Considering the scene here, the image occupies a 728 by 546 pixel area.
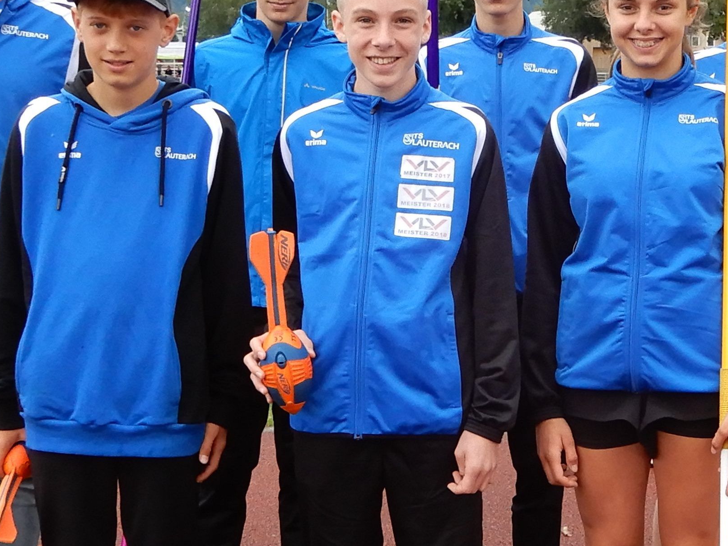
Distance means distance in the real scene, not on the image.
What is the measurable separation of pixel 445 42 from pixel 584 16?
68.8 m

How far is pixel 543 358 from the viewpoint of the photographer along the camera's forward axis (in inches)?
114

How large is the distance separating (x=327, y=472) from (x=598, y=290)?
2.59 feet

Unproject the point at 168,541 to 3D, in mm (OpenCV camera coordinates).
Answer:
(-488, 673, 2952)

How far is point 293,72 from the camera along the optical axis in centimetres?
370

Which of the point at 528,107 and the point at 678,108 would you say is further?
the point at 528,107

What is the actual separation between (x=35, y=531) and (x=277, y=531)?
1529 mm

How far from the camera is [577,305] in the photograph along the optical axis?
284 centimetres

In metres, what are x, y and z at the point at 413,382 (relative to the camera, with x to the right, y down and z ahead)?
(0.12, 0.26, 2.76)

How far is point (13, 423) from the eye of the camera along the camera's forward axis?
304 cm

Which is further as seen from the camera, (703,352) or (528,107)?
(528,107)

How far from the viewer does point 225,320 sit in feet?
9.81

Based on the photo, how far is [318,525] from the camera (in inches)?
113

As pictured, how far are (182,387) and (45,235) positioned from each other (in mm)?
486

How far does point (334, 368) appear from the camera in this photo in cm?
279

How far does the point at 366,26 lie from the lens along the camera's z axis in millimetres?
2902

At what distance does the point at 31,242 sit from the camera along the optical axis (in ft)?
9.64

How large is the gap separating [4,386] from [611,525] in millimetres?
1555

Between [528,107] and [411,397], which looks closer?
[411,397]

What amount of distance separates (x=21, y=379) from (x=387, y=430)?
2.97 feet

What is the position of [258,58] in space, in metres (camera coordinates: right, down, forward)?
(-0.32, -0.66, 3.73)
